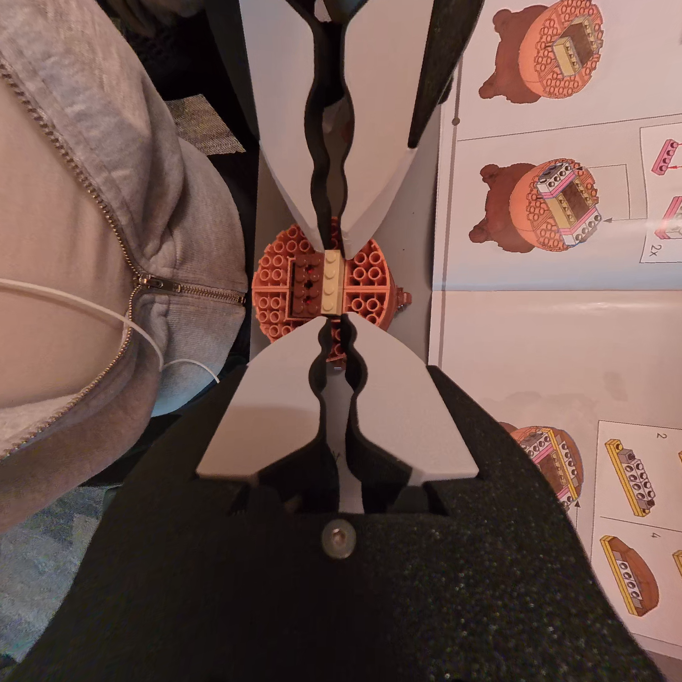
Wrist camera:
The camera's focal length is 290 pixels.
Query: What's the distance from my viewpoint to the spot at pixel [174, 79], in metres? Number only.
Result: 0.292
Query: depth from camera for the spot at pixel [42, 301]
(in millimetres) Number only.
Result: 131
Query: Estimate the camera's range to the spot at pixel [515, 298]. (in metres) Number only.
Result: 0.176
